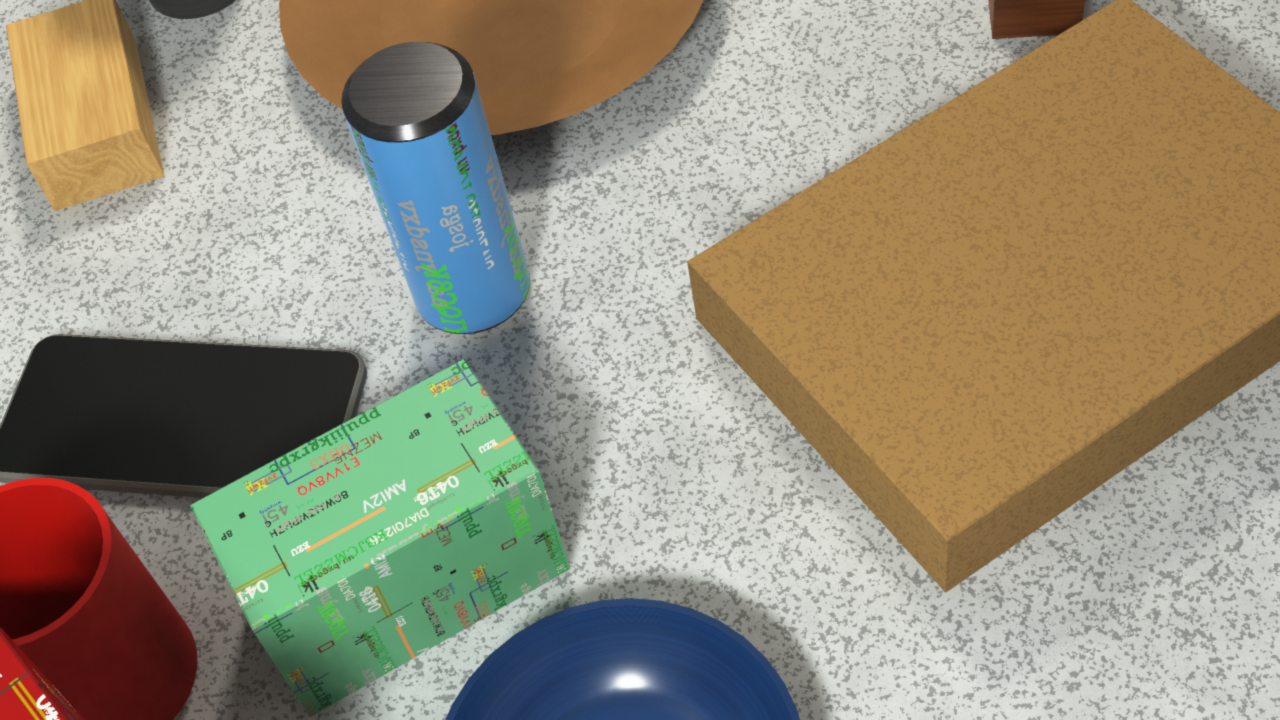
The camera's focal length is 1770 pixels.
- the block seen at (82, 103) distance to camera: 85 centimetres
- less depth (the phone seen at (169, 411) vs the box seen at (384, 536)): The box
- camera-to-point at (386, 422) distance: 67 centimetres
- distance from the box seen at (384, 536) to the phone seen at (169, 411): 18 centimetres
